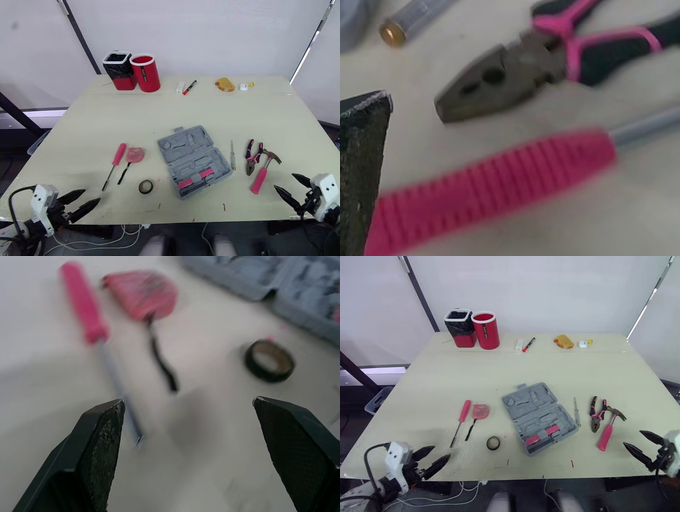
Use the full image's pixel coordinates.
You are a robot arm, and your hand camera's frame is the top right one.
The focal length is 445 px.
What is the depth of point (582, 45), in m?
0.20
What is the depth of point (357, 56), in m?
0.21
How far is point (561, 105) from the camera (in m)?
0.19
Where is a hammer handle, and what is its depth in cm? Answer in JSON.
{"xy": [490, 193], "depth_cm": 15.9}
